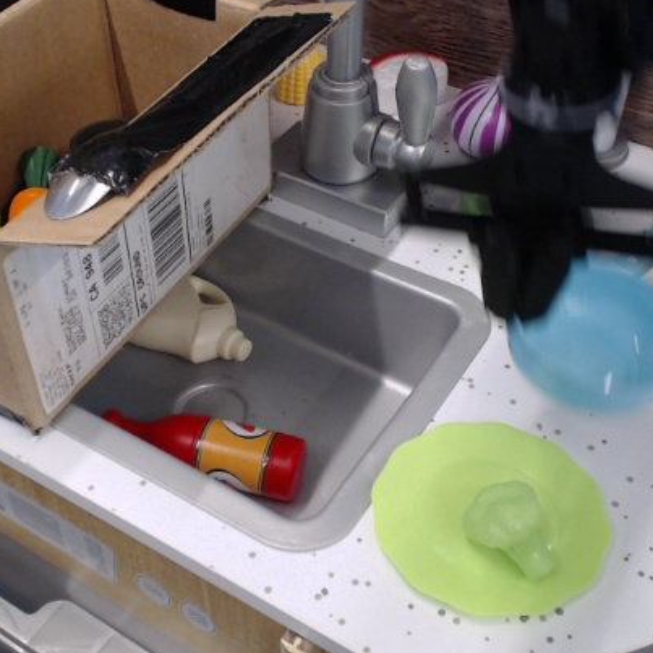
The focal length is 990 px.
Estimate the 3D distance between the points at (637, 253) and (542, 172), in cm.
5.6
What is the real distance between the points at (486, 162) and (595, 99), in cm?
5.8
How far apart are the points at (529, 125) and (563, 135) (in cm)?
1.2
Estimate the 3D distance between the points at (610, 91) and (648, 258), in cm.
7.7
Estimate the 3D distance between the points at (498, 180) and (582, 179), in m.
0.032
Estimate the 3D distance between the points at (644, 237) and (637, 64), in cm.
7.7
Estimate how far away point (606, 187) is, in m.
0.355
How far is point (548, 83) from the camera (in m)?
0.314
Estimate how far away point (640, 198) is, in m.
0.351
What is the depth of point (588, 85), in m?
0.309
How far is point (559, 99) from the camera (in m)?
0.315
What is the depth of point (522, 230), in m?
0.373
